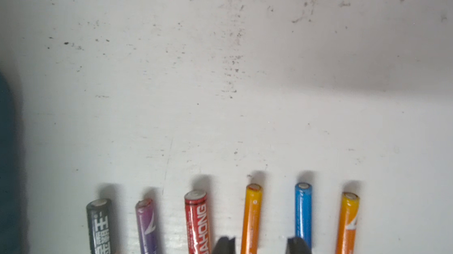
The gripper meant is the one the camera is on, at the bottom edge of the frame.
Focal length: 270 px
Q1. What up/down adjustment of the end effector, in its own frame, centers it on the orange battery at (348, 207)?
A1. Down by 1.3 inches.

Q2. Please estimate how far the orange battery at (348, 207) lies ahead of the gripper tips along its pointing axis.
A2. Approx. 2.0 inches.

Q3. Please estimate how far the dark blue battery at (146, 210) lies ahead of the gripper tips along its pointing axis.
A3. Approx. 2.1 inches.

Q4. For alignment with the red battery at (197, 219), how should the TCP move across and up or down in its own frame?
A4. Left by 1.3 inches; down by 1.6 inches.

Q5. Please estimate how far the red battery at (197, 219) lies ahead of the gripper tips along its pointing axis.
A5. Approx. 1.9 inches.

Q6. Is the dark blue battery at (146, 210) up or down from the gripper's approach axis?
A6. Down.

